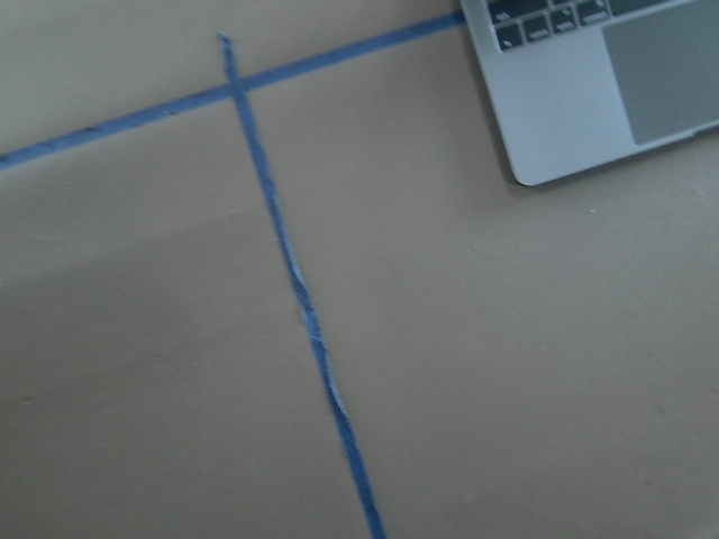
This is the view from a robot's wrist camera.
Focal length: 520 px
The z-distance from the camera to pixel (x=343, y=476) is 14 in.
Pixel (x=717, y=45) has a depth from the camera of 14 in.
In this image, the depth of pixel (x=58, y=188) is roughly 14 in.
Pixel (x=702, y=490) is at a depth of 14 in.
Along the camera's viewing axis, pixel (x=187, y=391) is 14 in out.
